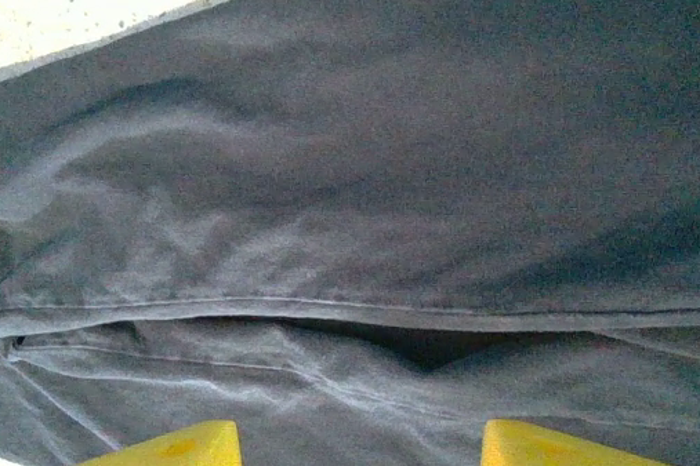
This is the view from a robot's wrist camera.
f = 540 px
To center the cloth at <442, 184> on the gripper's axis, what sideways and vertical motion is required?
Right 0.027 m; up 0.013 m
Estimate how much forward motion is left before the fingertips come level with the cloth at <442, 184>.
Approximately 0.096 m
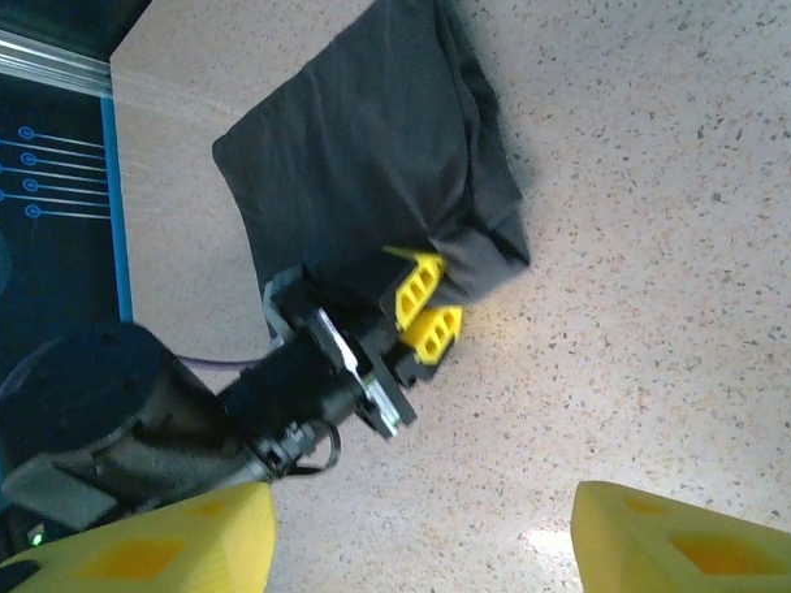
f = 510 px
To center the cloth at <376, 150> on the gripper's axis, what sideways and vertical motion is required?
Left 0.029 m; up 0.021 m
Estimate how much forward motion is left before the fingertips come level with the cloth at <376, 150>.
Approximately 0.296 m
